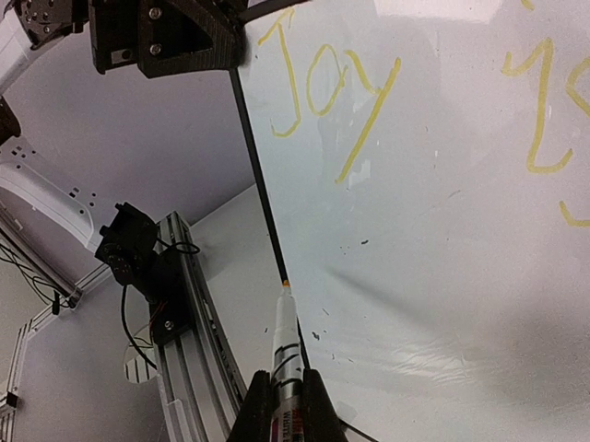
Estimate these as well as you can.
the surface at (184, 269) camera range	49.6 cm.
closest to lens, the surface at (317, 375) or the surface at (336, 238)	The surface at (317, 375).
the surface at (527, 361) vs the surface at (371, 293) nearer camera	The surface at (527, 361).
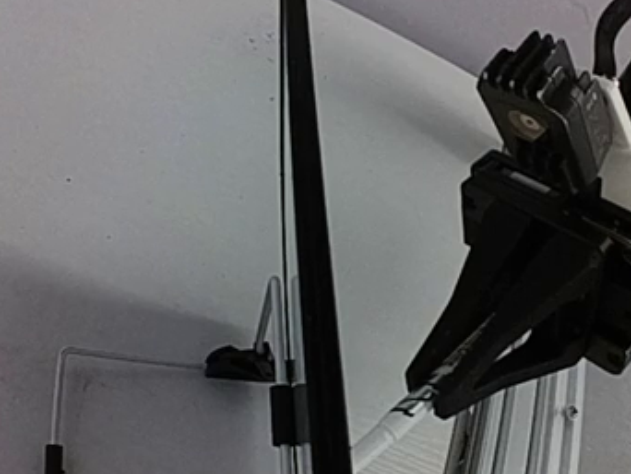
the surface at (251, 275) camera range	46.7 cm.
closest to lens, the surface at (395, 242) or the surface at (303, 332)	The surface at (303, 332).
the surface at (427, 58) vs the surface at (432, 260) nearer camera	The surface at (432, 260).
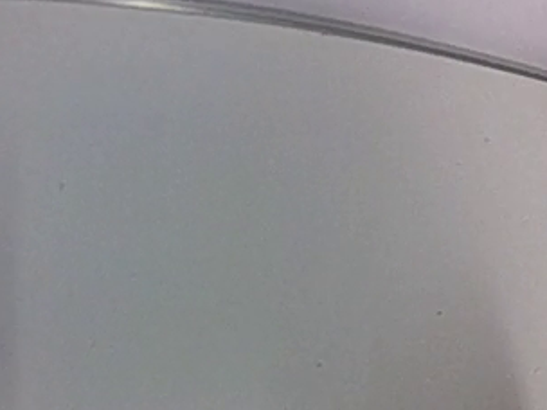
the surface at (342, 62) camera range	55.5 cm.
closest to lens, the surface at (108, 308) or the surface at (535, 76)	The surface at (108, 308).
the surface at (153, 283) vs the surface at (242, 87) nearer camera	The surface at (153, 283).
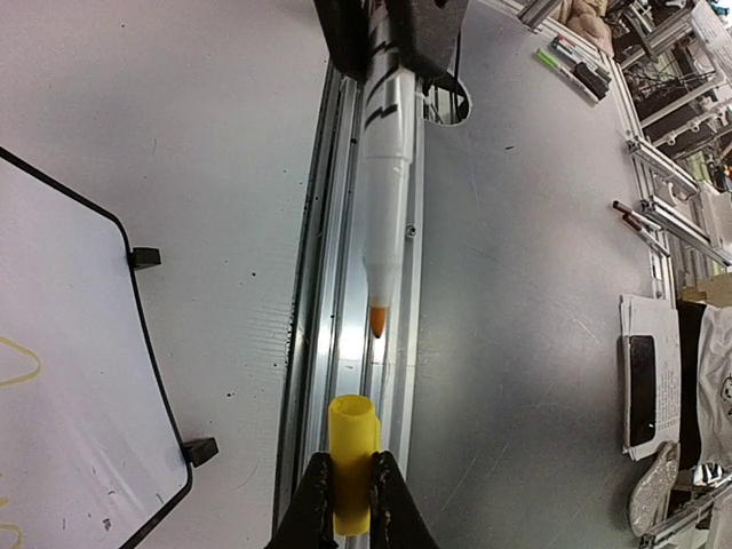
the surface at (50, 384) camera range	13.9 cm.
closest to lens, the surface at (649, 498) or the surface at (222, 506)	The surface at (222, 506).
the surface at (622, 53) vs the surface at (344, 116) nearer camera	The surface at (344, 116).
